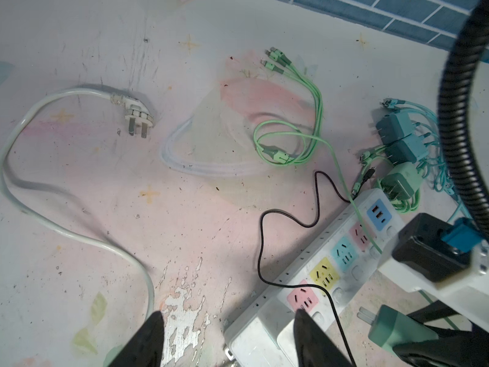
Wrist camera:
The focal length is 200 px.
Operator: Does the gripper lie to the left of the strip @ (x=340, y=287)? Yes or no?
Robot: Yes
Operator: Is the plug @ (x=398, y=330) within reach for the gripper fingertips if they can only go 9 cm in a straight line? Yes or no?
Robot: No
